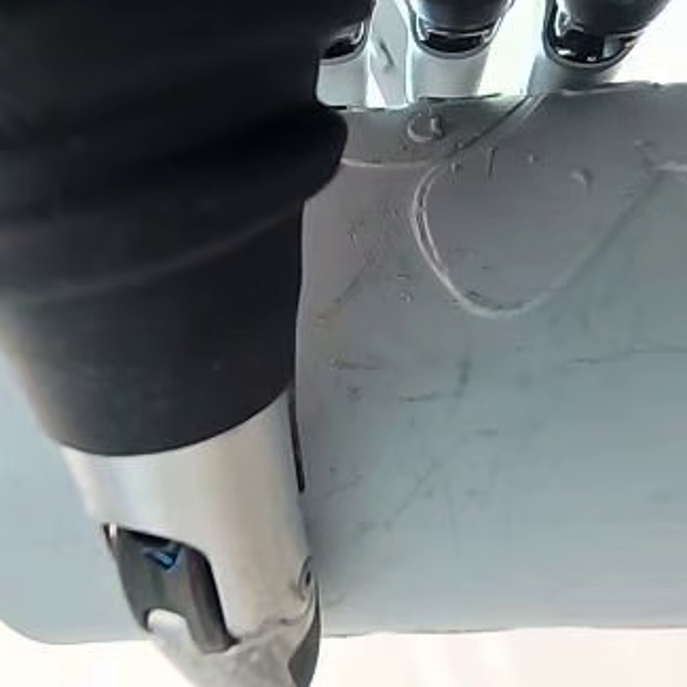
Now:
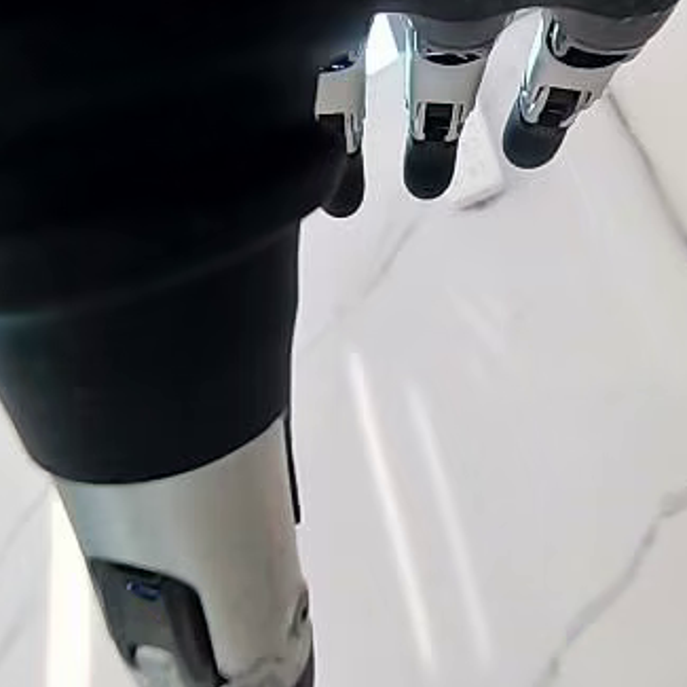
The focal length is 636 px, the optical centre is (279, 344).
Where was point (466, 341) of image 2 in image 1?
hidden
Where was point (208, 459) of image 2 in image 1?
on the gripper
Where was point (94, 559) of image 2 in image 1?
on the gripper
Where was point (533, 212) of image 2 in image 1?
hidden
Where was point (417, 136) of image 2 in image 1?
moved
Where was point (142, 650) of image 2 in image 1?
on the gripper
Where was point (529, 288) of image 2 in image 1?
hidden
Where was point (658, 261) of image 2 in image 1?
out of view
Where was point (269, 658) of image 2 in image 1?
on the gripper
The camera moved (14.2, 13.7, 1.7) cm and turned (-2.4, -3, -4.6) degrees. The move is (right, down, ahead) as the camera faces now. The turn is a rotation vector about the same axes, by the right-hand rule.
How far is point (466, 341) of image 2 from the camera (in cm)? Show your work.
In image 1: hidden, so can't triangulate
Depth by eye ≈ 71.4 cm
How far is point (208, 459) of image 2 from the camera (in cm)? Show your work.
In image 1: it moves with the camera, so can't triangulate
Depth by eye ≈ 6.5 cm
